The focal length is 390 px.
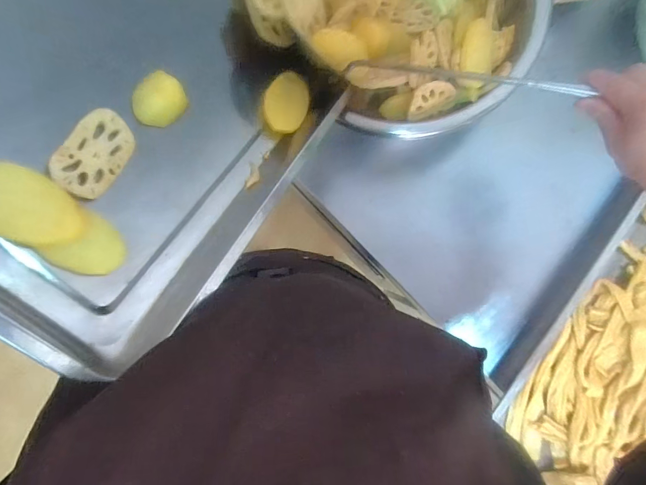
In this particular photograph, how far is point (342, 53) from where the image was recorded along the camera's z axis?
44.3 centimetres

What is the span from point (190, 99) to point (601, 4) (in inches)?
26.16

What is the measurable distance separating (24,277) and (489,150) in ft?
2.13

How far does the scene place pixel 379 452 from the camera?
203 millimetres

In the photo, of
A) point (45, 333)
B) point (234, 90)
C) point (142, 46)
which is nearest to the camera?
point (45, 333)

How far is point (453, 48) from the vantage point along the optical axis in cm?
49.8

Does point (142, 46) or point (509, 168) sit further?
point (509, 168)

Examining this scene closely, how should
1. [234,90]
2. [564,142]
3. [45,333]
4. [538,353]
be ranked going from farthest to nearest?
[564,142], [538,353], [234,90], [45,333]

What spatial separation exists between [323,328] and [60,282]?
0.20 meters

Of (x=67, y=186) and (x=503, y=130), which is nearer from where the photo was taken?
(x=67, y=186)

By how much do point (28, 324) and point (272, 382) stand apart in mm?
170

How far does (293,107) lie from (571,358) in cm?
53.3

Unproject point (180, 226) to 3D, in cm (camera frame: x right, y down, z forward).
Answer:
(-13.7, -1.5, 36.3)

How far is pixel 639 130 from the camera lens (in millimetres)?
370

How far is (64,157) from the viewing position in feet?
0.94

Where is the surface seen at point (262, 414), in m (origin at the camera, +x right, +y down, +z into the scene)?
(-0.034, 0.096, 0.215)

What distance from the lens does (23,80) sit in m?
0.29

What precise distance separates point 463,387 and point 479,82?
0.40 m

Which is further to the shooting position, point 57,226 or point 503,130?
point 503,130

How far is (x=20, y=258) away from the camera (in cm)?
27.0

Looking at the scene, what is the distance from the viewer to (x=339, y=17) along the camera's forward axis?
0.45 m

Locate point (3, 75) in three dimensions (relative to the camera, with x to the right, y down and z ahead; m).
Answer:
(-0.240, -0.124, 0.277)

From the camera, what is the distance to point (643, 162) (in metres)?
0.38
